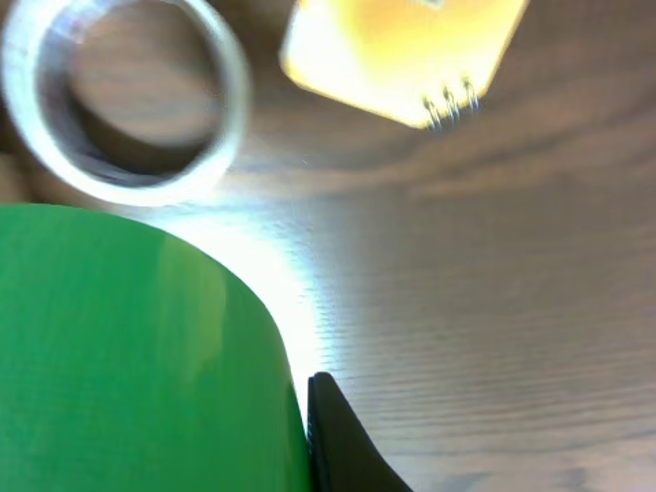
Between point (17,69) and point (484,207), how much farther out is the latter (meters)? Tell me briefly.
Answer:
Around 0.06 m deeper.
Quick one: depth of point (465,92) (meters)? Tell me briefly.
Answer:
About 0.18 m.
At what distance from the camera does point (279,306) appear (meters)? Tell me briefly.
Answer:
It's roughly 0.23 m from the lens.
What's the range from the camera to point (230,134) (meters)? Tell me briefly.
Answer:
I'd say 0.17 m.
Which is at a greater distance from the camera, point (641,213) or point (387,82)? Tell me briefly.
Answer:
point (641,213)
Point (484,207) to point (641,213), how far (meters)? Tell me briefly.
Answer:
That's roughly 0.07 m.
How long would a straight line from point (387,82) to point (230,134) be (meters)? Tell me briefly.
Answer:
Looks like 0.07 m.
